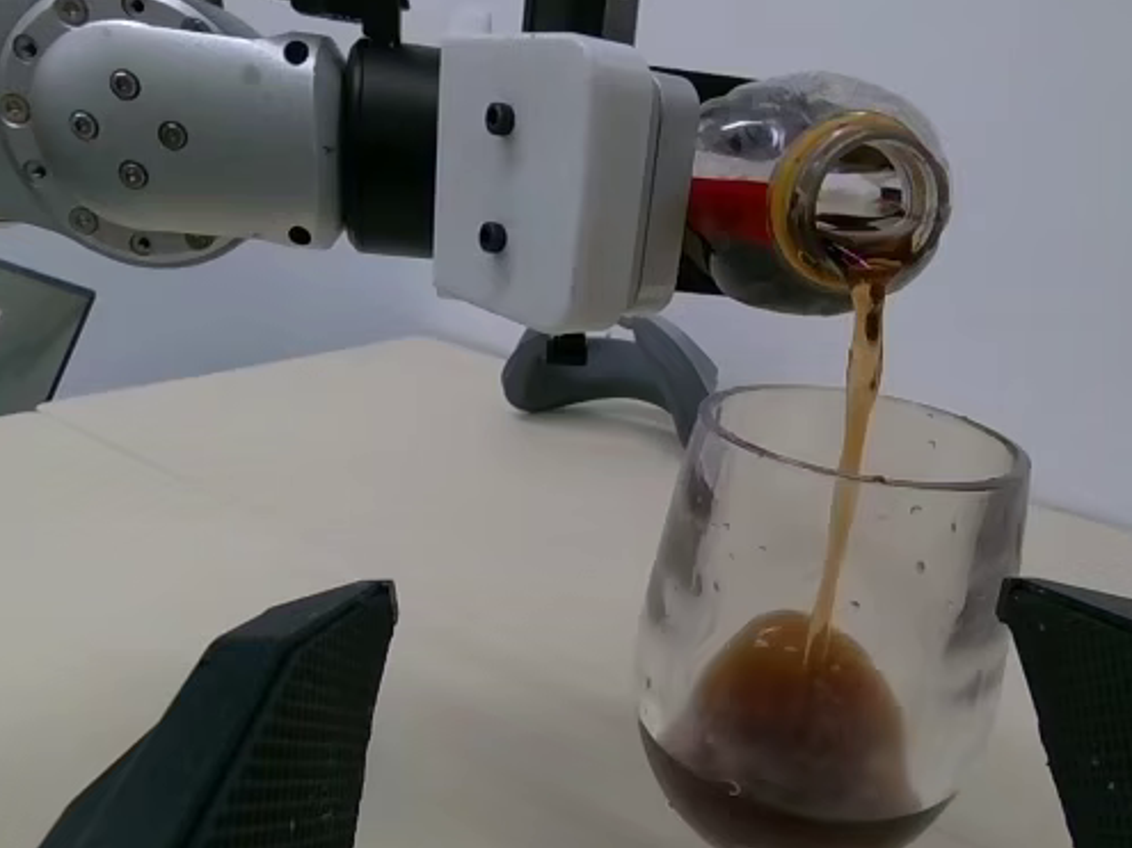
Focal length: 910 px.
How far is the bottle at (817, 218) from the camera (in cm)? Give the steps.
Real size ~ 4.4 cm
Endpoints: (806, 312), (835, 76)
Apparent size = sqrt((835 - 806)**2 + (312 - 76)**2) = 238 px
Depth = focal length * real size / apparent size = 910 * 4.4 / 238 = 16.8 cm
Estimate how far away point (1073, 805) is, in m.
0.09
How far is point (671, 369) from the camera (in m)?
0.64
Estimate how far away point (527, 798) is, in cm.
32.2
